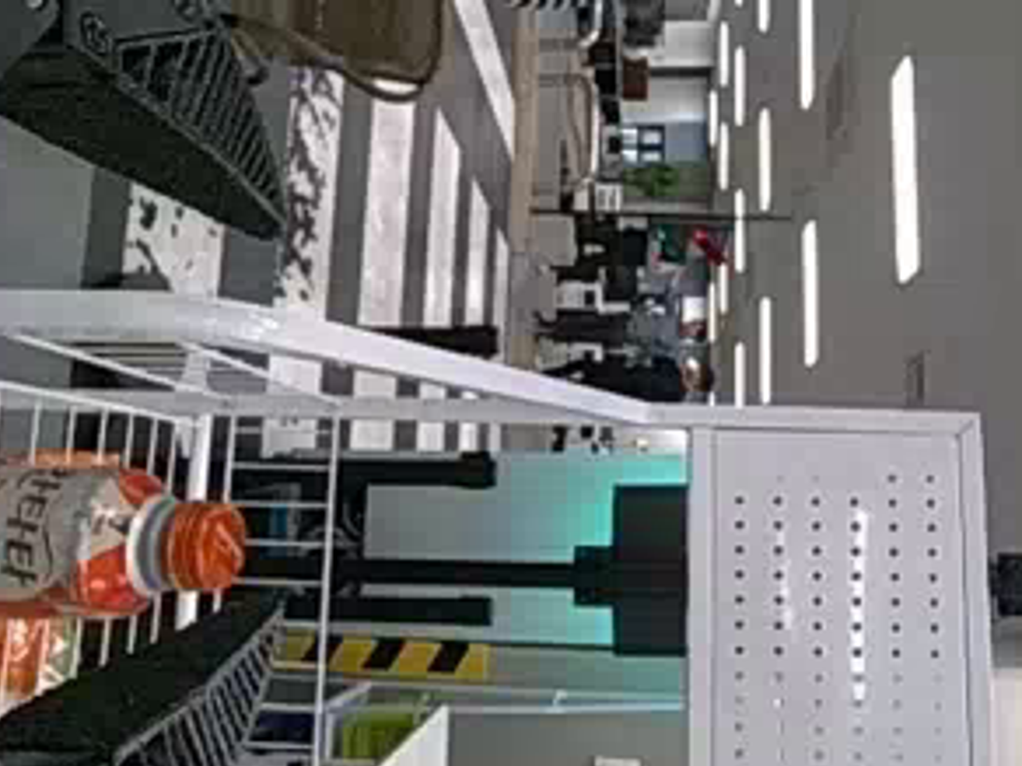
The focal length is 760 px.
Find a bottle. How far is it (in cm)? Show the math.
Location: (71, 540)
Edge pixels: (93, 612), (97, 465)
Span in the image = sqrt((97 - 93)^2 + (612 - 465)^2) = 147 px
Physical span ≈ 5.9 cm
Depth = focal length * physical span / span in the image = 760 * 5.9 / 147 = 30.5 cm
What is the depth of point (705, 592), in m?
0.490
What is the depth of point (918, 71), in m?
4.175
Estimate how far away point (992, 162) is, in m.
3.316
